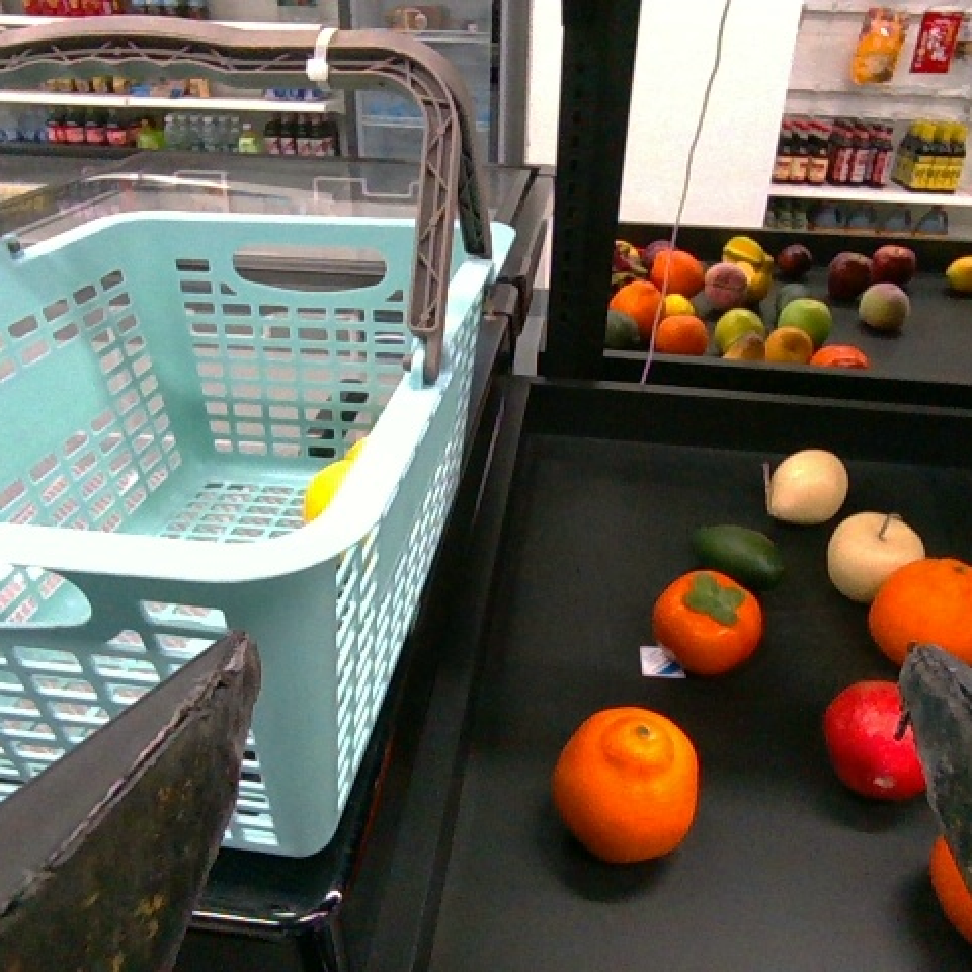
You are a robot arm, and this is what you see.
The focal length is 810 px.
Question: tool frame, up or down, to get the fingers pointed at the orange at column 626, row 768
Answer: Down

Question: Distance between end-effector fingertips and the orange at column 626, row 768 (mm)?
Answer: Around 412 mm

